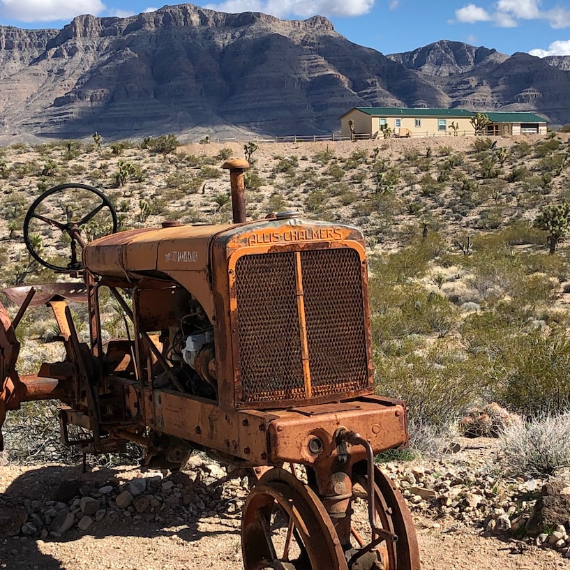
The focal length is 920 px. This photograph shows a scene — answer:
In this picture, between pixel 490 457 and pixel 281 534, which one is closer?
pixel 281 534

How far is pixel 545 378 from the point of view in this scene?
9.90 metres

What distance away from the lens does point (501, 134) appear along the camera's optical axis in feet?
213

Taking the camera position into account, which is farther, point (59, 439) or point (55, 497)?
point (59, 439)

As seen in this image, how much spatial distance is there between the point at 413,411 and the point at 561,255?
1943 cm

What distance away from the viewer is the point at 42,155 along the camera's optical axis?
48538 mm

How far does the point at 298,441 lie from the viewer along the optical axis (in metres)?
4.26

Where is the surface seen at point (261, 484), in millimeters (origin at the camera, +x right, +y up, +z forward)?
(-115, -990, 4546)

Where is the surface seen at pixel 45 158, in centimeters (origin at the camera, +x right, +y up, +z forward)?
(-1198, 631, 4740)

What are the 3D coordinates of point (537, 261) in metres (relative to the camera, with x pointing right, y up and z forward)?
(7.03, 0.65, 25.45)

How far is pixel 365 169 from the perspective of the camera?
155 feet

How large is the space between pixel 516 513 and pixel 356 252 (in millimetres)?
2823

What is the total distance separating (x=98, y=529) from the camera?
6877 millimetres

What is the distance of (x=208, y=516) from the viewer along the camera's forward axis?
23.3ft

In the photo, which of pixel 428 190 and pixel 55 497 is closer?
pixel 55 497

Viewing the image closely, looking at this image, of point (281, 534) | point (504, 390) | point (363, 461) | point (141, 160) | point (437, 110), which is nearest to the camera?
point (363, 461)

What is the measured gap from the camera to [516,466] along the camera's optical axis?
7.61m

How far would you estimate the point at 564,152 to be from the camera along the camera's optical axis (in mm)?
47894

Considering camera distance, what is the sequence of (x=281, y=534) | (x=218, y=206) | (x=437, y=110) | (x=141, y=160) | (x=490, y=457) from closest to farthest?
(x=281, y=534) → (x=490, y=457) → (x=218, y=206) → (x=141, y=160) → (x=437, y=110)

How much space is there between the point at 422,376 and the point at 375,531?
5.78 metres

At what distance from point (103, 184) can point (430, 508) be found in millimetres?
37103

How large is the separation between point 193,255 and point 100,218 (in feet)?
98.6

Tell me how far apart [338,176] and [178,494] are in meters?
39.2
